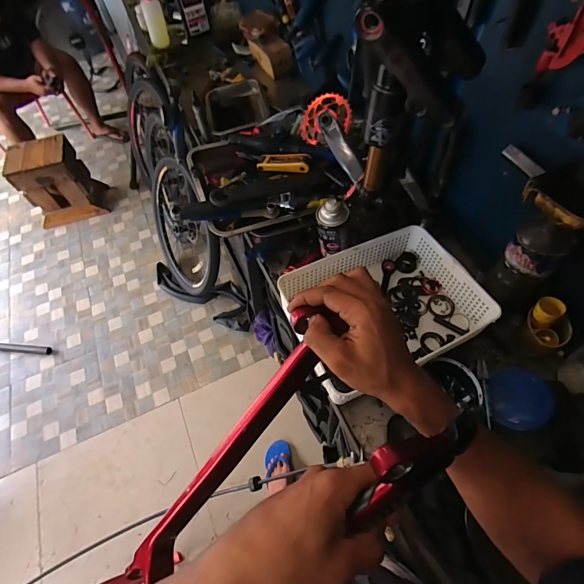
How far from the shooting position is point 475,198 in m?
0.68

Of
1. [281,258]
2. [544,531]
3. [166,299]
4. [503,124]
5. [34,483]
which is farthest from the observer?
[166,299]

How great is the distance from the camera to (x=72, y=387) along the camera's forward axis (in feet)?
5.19

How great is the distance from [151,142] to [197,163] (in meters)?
1.30

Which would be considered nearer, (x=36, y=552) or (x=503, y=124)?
(x=503, y=124)

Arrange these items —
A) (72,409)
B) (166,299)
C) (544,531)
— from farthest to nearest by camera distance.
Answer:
(166,299) → (72,409) → (544,531)

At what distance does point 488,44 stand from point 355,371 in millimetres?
561

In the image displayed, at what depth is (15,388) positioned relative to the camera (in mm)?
1593

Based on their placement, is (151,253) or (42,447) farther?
(151,253)

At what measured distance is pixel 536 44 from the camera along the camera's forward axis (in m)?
0.48

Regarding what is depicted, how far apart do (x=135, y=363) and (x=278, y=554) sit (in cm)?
157.2

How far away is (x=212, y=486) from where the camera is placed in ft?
1.35

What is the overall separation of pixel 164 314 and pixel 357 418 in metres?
1.39

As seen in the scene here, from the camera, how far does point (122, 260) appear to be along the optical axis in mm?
1966

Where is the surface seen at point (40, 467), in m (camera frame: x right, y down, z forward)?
(-1.020, 0.714, 1.391)

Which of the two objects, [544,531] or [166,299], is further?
[166,299]

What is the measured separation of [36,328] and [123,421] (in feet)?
2.42

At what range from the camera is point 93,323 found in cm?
174.8

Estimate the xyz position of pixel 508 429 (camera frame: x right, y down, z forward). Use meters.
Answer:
(0.374, 0.236, 0.589)

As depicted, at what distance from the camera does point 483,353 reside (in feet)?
2.07

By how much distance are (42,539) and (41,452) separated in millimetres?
317

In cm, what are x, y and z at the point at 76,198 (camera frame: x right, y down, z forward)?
(-127.9, -55.4, 203.1)

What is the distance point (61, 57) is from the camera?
6.862 feet
